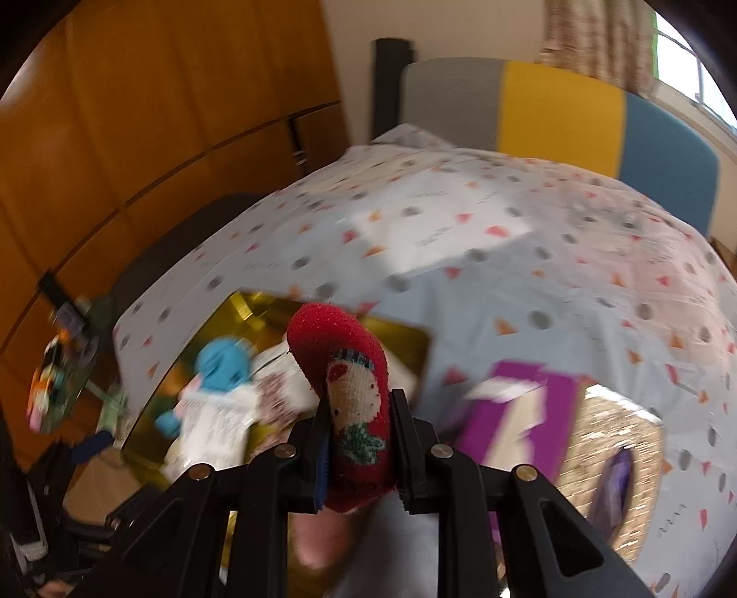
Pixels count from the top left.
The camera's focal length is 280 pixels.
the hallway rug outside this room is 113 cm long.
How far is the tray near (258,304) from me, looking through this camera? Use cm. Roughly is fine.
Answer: 37 centimeters.
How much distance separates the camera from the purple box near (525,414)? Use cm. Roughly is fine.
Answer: 13 centimeters.
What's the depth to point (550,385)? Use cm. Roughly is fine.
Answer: 13 centimeters.
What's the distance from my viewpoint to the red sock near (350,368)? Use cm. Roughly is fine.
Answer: 10 centimeters.
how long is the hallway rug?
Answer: the hallway rug is 113 cm long.
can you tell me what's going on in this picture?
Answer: a black gripper is holding a red christmas-patterned sock in a bedroom, with a gold box of soft items and a purple and gold box by a bed with a patterned sheet.
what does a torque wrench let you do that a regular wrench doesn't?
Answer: it lets you tighten a bolt to a specific torque.
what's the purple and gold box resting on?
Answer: it's resting on the bed, on top of the patterned sheet.
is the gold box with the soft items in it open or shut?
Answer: open
